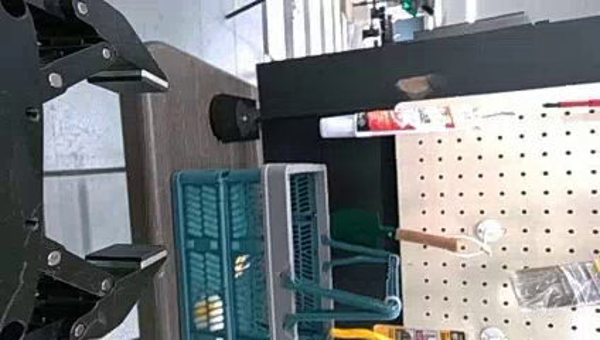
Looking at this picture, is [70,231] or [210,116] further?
[70,231]

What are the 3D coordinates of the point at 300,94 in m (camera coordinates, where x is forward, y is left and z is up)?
(0.607, -0.001, 0.148)

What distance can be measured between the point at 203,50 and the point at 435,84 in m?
1.360

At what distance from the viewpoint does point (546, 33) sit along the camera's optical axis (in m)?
0.483

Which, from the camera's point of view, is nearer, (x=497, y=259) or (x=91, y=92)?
(x=497, y=259)

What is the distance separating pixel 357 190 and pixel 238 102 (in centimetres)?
27.0

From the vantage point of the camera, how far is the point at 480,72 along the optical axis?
0.513 metres

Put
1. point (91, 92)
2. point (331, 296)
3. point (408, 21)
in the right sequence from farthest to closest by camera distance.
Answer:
point (408, 21) → point (91, 92) → point (331, 296)

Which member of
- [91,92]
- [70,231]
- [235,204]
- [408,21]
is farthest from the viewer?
[408,21]

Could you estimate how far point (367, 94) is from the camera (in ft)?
1.871

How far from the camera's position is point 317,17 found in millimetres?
2818

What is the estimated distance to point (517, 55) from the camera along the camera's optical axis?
0.496 m

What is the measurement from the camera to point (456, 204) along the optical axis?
0.496 m

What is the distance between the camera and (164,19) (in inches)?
52.80

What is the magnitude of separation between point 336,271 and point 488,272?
25.2cm

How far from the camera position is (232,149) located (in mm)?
538

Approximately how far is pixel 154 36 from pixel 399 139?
120.8cm

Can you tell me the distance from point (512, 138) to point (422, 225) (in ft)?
0.637

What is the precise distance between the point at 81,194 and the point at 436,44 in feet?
3.645

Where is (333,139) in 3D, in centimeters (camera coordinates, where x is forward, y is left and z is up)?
(58.6, -6.3, 5.6)

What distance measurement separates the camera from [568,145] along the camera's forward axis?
1.463 feet

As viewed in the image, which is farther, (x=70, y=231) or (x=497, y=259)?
(x=70, y=231)

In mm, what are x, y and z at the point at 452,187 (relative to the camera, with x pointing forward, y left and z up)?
(497, -247, -31)
